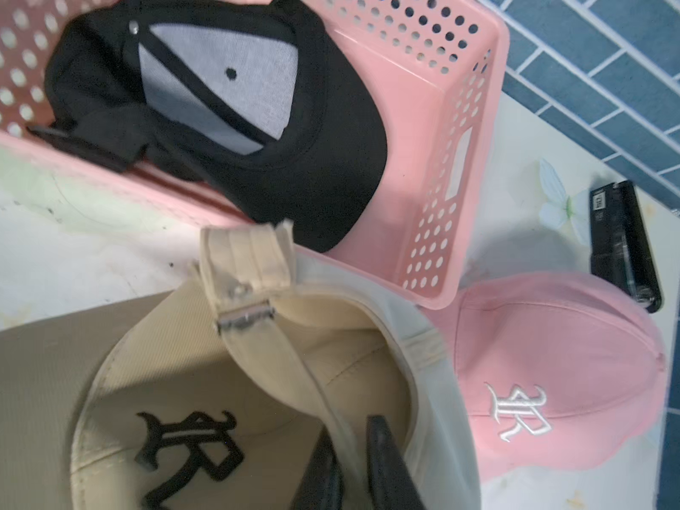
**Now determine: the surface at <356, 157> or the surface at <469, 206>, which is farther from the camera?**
the surface at <356, 157>

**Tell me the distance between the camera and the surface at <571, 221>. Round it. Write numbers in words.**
fourteen inches

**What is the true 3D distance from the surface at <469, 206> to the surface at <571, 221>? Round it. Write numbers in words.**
ten inches

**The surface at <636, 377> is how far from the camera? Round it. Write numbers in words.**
eight inches

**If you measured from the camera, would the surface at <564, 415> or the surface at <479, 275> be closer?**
the surface at <564, 415>

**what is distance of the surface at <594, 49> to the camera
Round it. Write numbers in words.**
twelve inches

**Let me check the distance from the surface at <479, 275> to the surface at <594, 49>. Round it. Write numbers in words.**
ten inches

